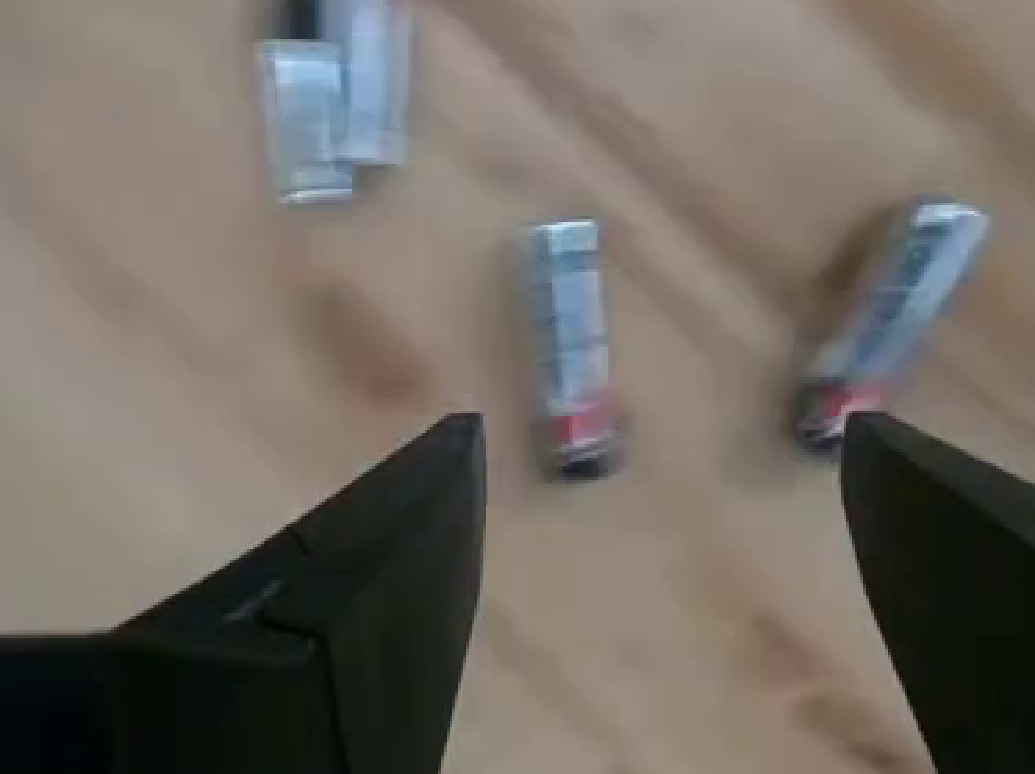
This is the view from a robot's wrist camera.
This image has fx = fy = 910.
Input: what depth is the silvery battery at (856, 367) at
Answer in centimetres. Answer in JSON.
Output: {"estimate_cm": 16.8}
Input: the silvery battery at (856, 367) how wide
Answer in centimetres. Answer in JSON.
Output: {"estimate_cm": 1.3}
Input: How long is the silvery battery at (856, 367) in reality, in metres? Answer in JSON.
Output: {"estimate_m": 0.052}
